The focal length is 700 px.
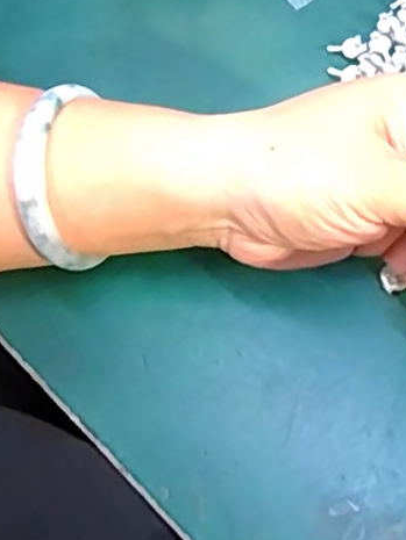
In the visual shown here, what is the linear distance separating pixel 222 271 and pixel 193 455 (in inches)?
2.73

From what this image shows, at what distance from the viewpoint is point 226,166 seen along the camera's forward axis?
0.224 m

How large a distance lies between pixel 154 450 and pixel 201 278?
0.066m

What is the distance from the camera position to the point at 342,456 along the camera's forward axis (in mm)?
262

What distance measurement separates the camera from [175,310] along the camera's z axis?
0.948ft

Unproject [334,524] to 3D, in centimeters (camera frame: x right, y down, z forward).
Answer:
(4.6, 8.5, 25.5)

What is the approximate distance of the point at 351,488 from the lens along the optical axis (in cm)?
25.8

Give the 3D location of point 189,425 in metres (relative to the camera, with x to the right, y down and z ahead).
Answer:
(-0.004, 0.056, 0.275)

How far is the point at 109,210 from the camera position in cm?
24.4

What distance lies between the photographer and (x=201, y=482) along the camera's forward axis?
26.8cm

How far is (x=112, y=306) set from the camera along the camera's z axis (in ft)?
0.964

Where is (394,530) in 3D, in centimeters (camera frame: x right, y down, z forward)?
(6.6, 8.7, 25.3)

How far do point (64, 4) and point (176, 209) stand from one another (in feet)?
0.557

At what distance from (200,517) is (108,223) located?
0.108 meters

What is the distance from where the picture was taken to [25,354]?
29.1cm

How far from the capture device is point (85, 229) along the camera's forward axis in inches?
9.94

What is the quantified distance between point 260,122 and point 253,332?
91 mm
